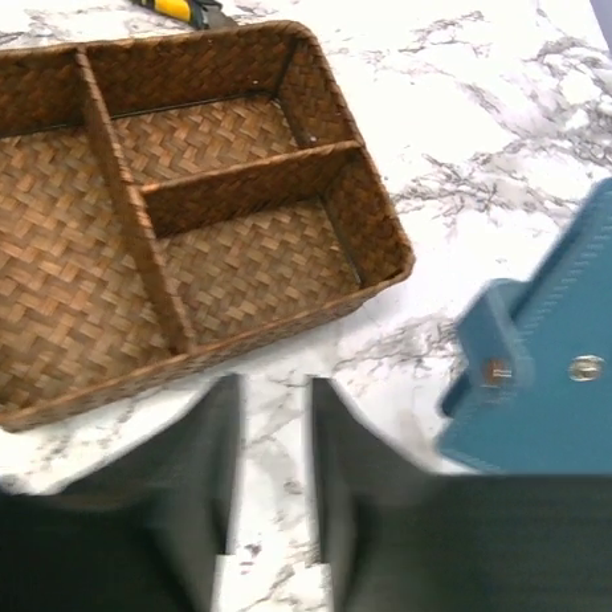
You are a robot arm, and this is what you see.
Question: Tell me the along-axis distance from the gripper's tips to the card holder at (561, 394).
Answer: 0.008 m

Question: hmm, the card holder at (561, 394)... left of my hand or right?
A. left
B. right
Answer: B.

